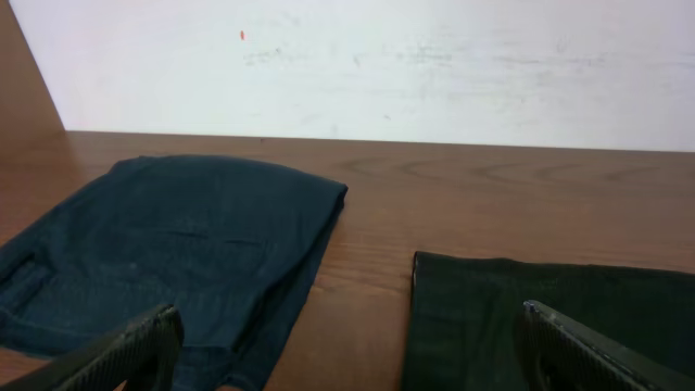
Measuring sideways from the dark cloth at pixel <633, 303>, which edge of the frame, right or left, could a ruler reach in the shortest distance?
right
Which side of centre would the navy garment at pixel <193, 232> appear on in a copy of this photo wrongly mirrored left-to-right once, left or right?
right
